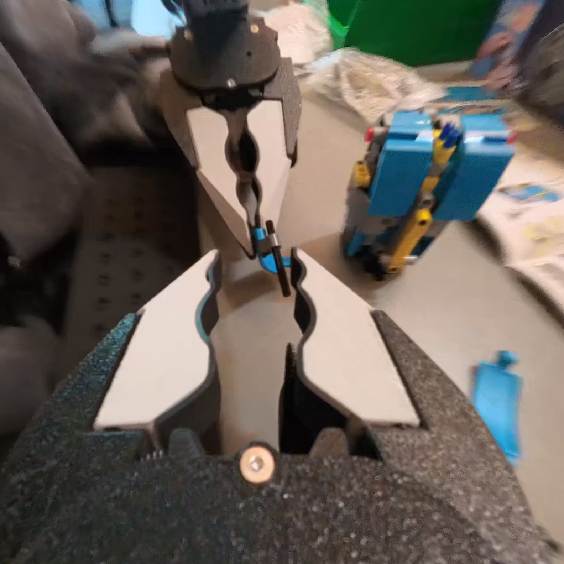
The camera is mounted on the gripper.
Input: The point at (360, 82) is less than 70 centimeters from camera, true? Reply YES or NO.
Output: YES
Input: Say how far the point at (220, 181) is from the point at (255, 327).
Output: The direct distance between the point at (220, 181) and the point at (255, 327) works out to 10.7 centimeters.
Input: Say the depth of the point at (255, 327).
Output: The scene depth at the point at (255, 327) is 21.6 centimeters.
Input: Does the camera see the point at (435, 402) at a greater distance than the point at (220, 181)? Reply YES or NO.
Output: NO
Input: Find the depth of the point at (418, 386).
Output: The point at (418, 386) appears at a camera distance of 7.3 centimeters.
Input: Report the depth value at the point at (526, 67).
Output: The estimated depth of the point at (526, 67) from the camera is 40.3 centimeters.
